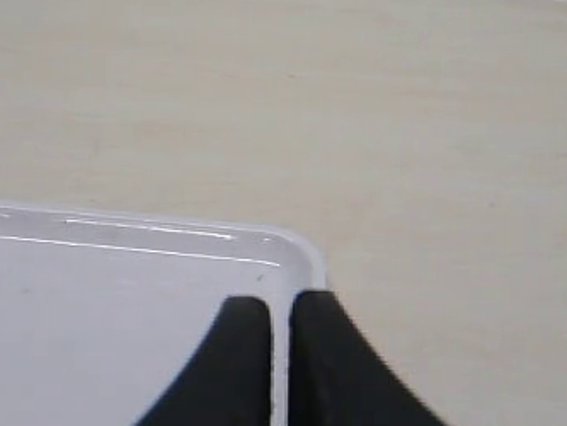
Q1. How far back from the lens is the spot at pixel (297, 101)? (Unit: centimeters) Roughly is fine.
A1. 53

Q2. Depth estimate for the spot at pixel (394, 346), please. (Unit: centimeters) Roughly is fine.
A2. 38

Q3. The spot at pixel (348, 232) — depth? (Unit: centimeters) Roughly is fine.
A3. 43

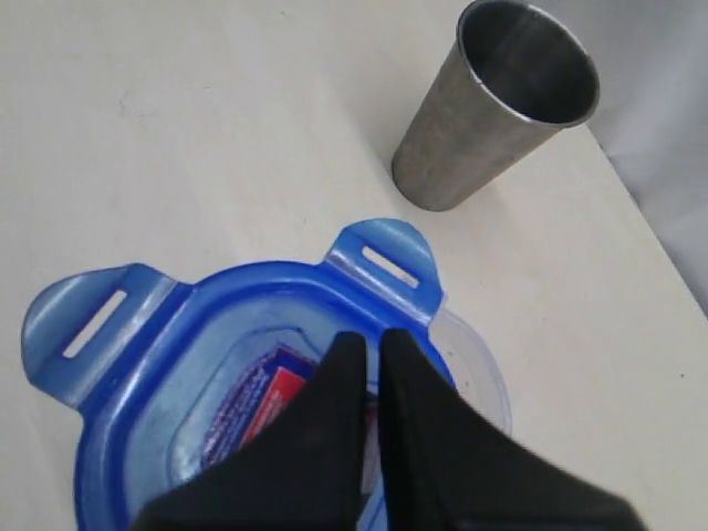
Q4. How far back from the lens is the spot at pixel (543, 260)? (Unit: centimeters) Roughly is fine.
A4. 42

Q5. Depth estimate for the spot at pixel (483, 34), please. (Unit: centimeters) Roughly is fine.
A5. 33

Q6. The spot at pixel (646, 94) — depth? (Unit: centimeters) Roughly is fine.
A6. 45

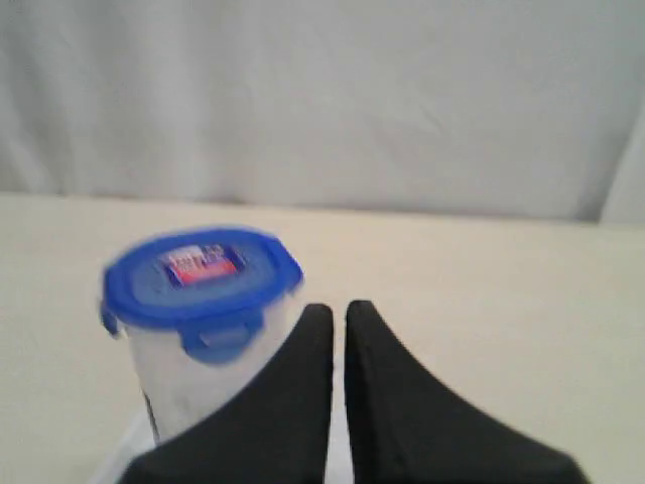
Q7. How far back from the lens is the spot at pixel (189, 463)? (Unit: centimeters) Roughly is fine.
A7. 5

Q8. Depth estimate for the spot at pixel (405, 438), please. (Unit: centimeters) Roughly is fine.
A8. 6

Q9. The spot at pixel (226, 182) — depth? (Unit: centimeters) Roughly is fine.
A9. 76

